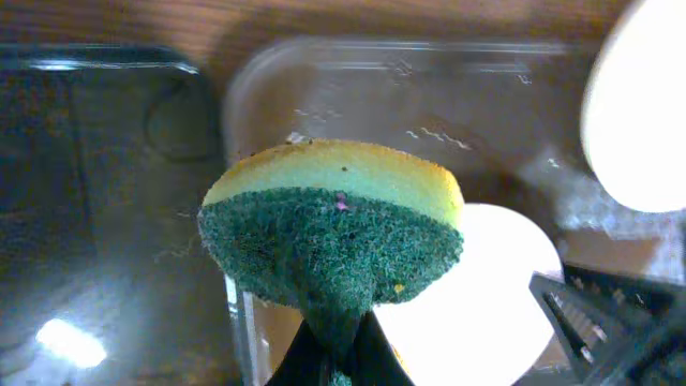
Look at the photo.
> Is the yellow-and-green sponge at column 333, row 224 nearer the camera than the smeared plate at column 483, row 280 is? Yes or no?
Yes.
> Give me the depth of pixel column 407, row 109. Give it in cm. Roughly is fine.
About 23 centimetres.
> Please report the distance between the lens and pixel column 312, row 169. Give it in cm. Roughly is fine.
About 7 centimetres.
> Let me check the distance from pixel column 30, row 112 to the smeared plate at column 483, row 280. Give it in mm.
About 311 millimetres.
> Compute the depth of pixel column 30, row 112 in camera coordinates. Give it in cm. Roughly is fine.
About 18 centimetres.
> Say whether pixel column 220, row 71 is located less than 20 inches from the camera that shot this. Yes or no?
Yes.
